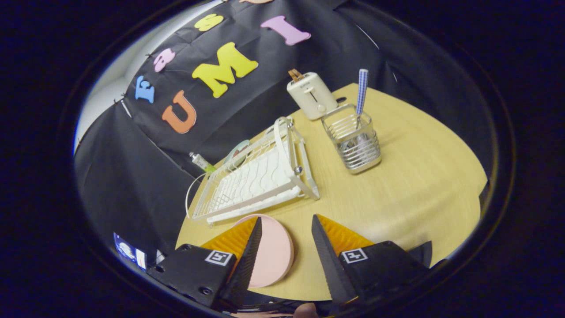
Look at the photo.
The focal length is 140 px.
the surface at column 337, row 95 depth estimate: 54 cm
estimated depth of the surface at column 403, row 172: 16 cm
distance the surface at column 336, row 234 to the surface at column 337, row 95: 64 cm
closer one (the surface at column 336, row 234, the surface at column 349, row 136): the surface at column 336, row 234
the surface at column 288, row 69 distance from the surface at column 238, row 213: 76 cm
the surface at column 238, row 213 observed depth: 29 cm
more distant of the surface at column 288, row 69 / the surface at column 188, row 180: the surface at column 188, row 180
